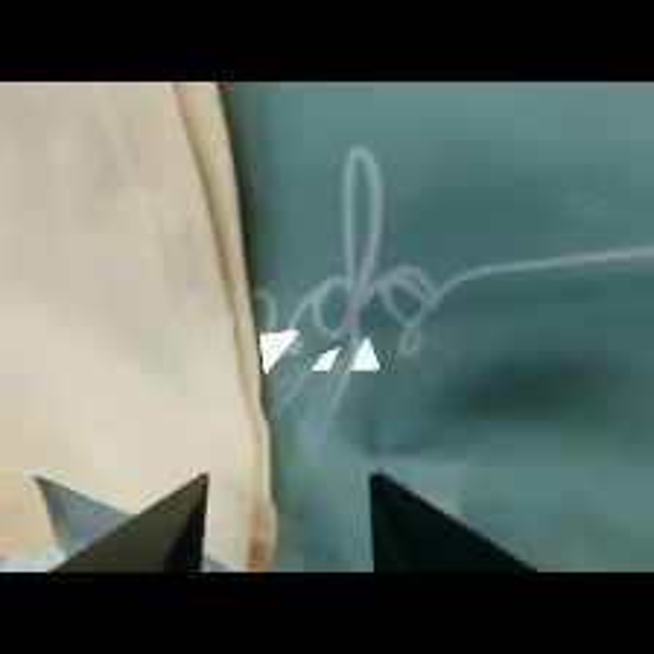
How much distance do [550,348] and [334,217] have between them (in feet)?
0.181

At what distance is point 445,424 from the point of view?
0.567 ft

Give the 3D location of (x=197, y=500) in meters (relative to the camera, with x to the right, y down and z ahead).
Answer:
(-0.022, 0.036, 0.173)

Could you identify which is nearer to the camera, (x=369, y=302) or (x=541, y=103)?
(x=541, y=103)

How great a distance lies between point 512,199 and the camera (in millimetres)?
128

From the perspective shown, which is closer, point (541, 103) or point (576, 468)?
point (541, 103)

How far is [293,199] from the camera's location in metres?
0.152

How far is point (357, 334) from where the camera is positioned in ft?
0.552

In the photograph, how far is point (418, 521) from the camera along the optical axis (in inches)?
6.23

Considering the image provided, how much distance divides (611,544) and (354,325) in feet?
0.284

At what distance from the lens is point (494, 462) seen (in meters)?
0.173

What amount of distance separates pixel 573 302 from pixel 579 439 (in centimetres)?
3.8

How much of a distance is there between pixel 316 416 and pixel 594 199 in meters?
0.098

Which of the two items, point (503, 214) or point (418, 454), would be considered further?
point (418, 454)

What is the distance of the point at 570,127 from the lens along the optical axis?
0.380ft

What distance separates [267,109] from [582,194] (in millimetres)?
65

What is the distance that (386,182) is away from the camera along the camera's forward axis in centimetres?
13.9

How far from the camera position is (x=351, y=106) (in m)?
0.132

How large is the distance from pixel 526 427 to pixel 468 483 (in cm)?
2.9

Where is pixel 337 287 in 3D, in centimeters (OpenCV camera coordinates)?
(1.3, -1.8, 16.2)

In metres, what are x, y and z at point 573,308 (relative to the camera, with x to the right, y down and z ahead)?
(0.059, -0.011, 0.136)
